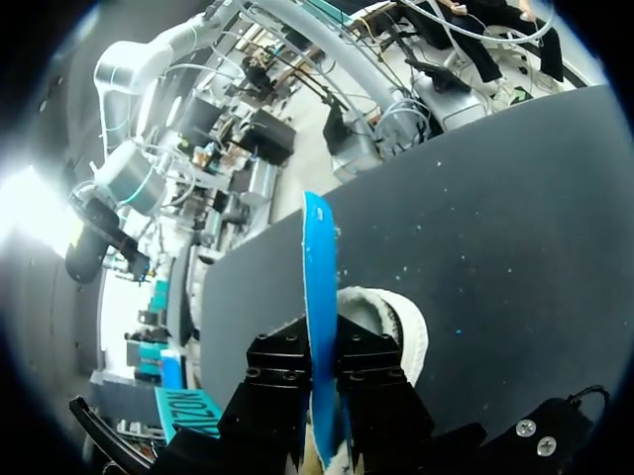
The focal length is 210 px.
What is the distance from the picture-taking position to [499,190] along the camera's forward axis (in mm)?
117

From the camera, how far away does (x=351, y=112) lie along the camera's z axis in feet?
3.316

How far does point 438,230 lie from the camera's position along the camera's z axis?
15.0 centimetres

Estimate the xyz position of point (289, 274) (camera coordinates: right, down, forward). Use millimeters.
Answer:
(-48, 39, 268)

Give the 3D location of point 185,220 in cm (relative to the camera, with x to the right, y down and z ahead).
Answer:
(-260.7, -46.2, 322.5)

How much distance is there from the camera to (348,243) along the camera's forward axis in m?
0.212

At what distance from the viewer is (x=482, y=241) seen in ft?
0.400

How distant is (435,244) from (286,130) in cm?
239.0

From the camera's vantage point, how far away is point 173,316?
1.138 meters

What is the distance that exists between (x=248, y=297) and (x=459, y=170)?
1.142 feet

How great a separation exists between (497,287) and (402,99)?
915 mm

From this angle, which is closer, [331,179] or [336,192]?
[336,192]

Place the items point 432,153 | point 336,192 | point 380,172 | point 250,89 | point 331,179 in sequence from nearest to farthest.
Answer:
point 432,153
point 380,172
point 336,192
point 331,179
point 250,89

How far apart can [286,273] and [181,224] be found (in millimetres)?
4070

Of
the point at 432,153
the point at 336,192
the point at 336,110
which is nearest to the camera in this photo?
the point at 432,153

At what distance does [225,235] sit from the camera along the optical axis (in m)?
2.719

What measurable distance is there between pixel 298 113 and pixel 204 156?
134.0 centimetres

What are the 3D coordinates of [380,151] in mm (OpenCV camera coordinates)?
(252, -434, 884)

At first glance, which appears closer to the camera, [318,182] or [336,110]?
[336,110]

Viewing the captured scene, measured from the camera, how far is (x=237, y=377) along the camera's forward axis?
0.306 m

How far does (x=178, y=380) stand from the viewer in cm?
83.9

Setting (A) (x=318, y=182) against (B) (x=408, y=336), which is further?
(A) (x=318, y=182)

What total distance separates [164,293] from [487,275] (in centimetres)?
280.4
